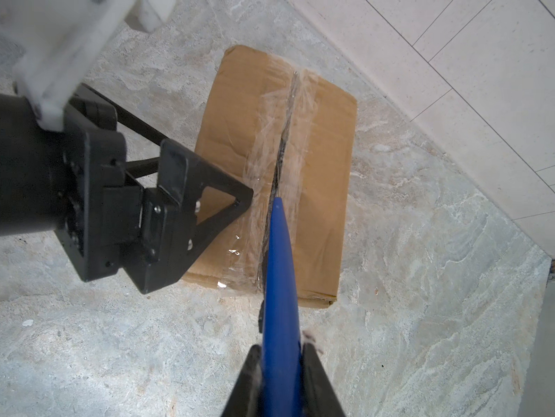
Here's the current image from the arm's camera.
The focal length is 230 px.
sensor-to-utility knife at 281,288 distance	93 mm
the surface at 309,59 ↔ the utility knife at 281,288 distance	445 mm
the surface at 309,59 camera depth	437 mm
the surface at 385,145 distance from viewpoint	441 mm
3D distance between the surface at 41,281 and the surface at 376,358	444 mm
the surface at 330,236 camera depth	190 mm
